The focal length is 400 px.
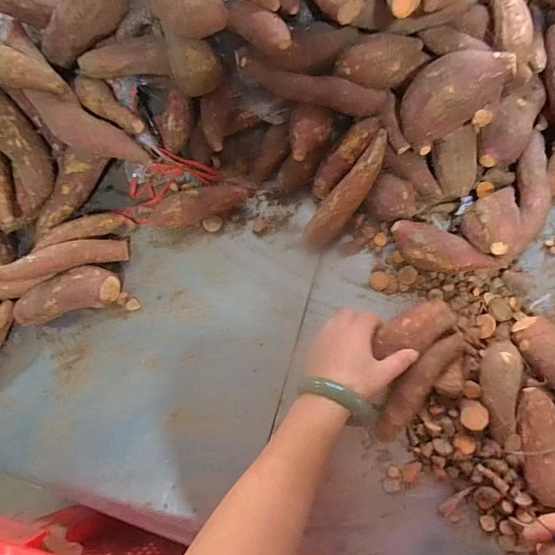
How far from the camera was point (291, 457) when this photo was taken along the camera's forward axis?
35.7 centimetres

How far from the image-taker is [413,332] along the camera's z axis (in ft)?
1.482

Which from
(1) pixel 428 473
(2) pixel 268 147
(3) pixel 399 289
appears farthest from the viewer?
(2) pixel 268 147

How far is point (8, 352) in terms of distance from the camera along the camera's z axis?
0.559 meters

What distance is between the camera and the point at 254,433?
50.3 centimetres

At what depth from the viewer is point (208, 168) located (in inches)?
22.77

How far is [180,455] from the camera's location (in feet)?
1.652

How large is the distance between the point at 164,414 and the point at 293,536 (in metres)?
0.246

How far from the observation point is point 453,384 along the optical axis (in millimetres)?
456

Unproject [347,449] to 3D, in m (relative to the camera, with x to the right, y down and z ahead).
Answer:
(0.085, 0.207, 0.479)

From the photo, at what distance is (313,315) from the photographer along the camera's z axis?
531 millimetres

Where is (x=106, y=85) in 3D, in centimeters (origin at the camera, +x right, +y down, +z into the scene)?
(-22.8, -25.7, 54.0)

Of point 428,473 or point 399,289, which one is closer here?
point 428,473

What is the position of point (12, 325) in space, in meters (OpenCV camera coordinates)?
(-0.373, 0.068, 0.565)

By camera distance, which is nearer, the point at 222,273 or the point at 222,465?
the point at 222,465

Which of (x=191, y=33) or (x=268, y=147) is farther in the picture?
(x=268, y=147)

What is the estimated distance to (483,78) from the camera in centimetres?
41.5

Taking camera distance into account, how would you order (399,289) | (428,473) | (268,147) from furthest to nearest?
(268,147) → (399,289) → (428,473)

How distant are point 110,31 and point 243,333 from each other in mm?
429

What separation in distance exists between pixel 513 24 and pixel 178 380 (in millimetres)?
563

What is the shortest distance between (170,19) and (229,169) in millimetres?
191

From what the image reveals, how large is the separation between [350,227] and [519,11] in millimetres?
291

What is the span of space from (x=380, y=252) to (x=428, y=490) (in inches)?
11.40
